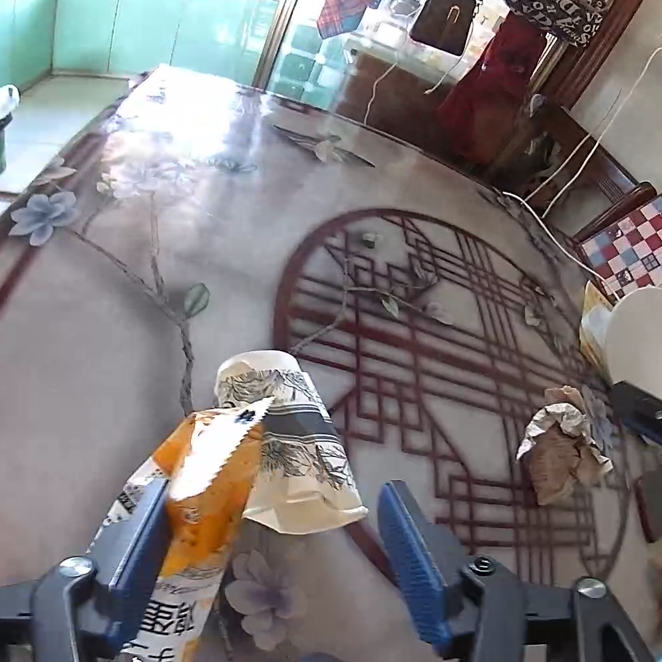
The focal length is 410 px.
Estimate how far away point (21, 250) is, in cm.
24.8
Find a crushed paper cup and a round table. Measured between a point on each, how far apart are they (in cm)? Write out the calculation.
Crushed paper cup: pixel (290, 452), depth ≈ 18.8 cm
Round table: pixel (84, 405), depth ≈ 21.1 cm
Offset across the image ≈ 11.5 cm
Depth offset = 21.1 - 18.8 = 2.3 cm
Distance = √(offset across the image² + depth offset²) = √(11.5² + 2.3²) = 11.7 cm
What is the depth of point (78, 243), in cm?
26.6
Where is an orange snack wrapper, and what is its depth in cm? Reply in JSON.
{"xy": [210, 505], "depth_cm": 10.6}
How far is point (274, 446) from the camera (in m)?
0.19
